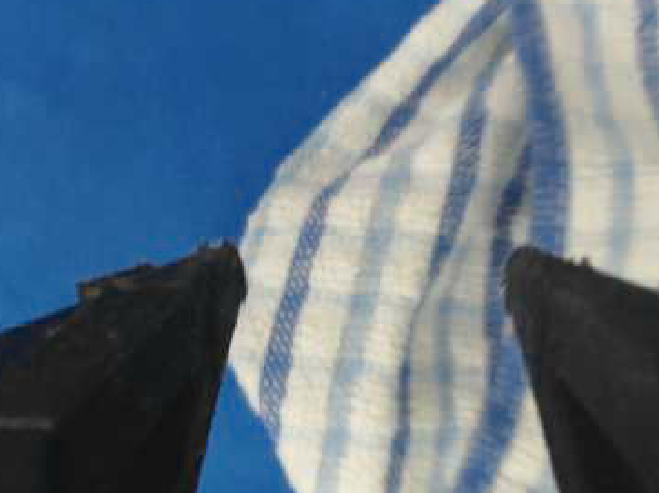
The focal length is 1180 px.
Any towel in view? Format: JSON
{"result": true}

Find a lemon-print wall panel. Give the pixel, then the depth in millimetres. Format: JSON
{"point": null, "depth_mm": null}

Tell me the distance from the camera to the surface at (295, 228). Report lengths in millimetres. Format: JSON
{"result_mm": 242}

How far away from the viewer does the surface at (159, 142) sit (millimetres)? Format: JSON
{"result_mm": 248}

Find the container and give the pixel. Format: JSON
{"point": null}

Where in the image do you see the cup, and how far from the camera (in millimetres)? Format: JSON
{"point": null, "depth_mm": null}

